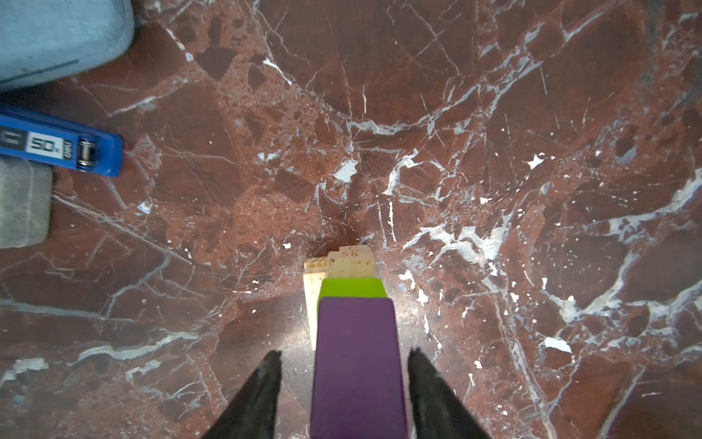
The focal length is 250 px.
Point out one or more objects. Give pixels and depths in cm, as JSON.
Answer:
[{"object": "purple brick", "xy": [356, 372], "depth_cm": 8.0}]

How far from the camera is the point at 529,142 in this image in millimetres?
204

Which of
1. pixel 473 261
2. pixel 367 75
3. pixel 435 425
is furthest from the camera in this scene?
pixel 473 261

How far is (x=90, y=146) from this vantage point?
183mm

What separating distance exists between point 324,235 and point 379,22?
16.4cm

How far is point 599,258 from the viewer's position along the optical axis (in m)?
0.217

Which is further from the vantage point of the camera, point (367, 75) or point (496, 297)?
point (496, 297)

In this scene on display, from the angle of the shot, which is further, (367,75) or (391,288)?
(391,288)

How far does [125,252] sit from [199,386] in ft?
0.436

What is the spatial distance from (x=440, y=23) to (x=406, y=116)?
0.069 metres

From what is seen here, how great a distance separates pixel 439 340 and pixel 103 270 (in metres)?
0.307

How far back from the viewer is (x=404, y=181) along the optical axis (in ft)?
0.683

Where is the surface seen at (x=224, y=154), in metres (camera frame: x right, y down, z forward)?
(-0.097, -0.052, 0.205)

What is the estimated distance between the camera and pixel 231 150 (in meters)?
0.205

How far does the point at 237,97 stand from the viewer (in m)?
0.199

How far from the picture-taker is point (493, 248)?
216 millimetres

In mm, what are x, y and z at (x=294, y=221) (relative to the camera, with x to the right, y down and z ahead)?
(-41, 1, 213)

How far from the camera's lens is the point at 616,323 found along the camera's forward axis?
22.5cm
